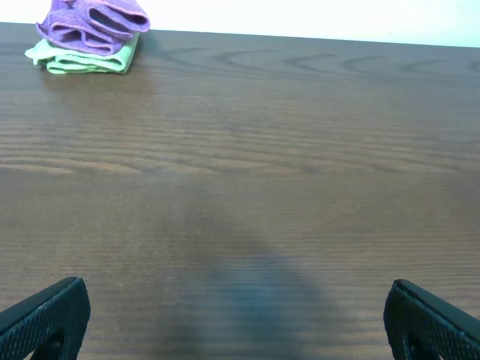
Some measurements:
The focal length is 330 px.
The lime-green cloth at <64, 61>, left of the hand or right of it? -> Left, that's it.
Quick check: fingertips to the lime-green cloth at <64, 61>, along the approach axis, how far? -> 0.371 m forward.
